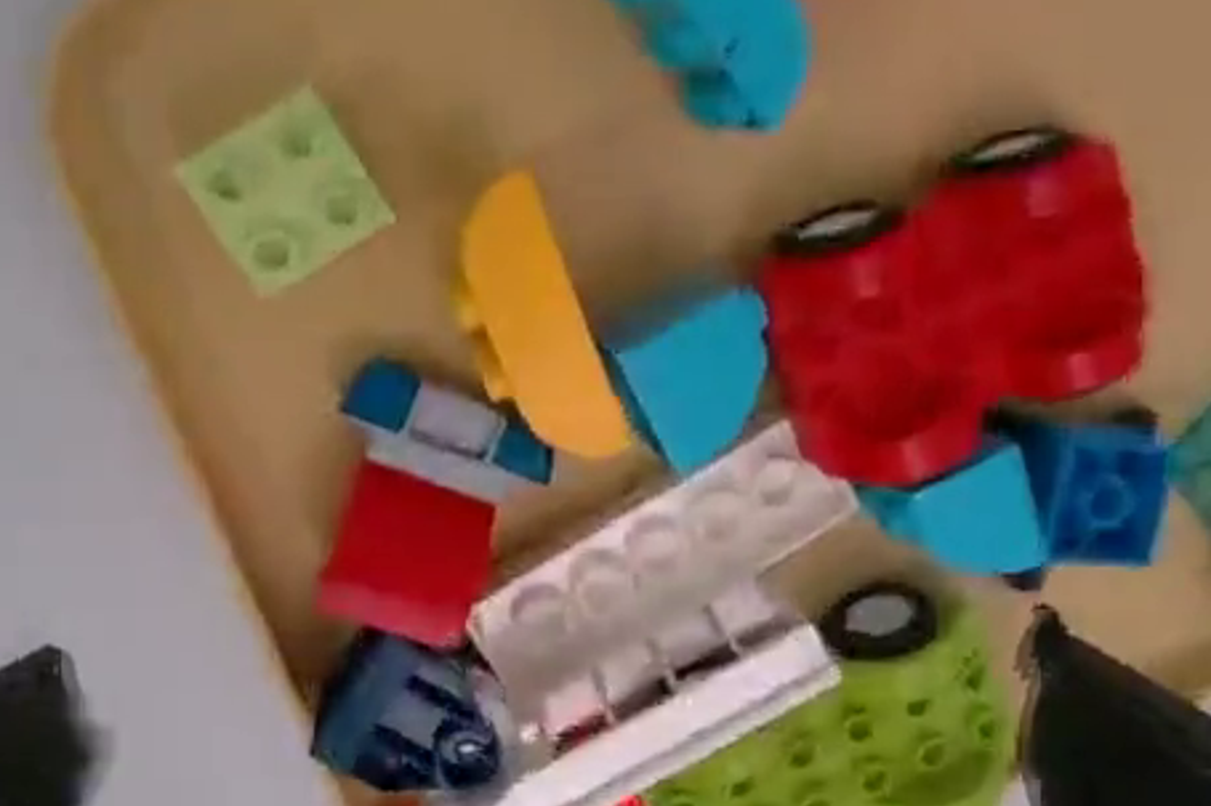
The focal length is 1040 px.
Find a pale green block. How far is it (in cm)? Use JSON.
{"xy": [286, 192], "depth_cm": 21.1}
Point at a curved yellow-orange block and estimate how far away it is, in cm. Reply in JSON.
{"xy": [536, 315], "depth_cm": 21.2}
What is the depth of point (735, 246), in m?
0.251
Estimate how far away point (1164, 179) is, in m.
0.269
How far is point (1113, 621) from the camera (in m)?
0.294
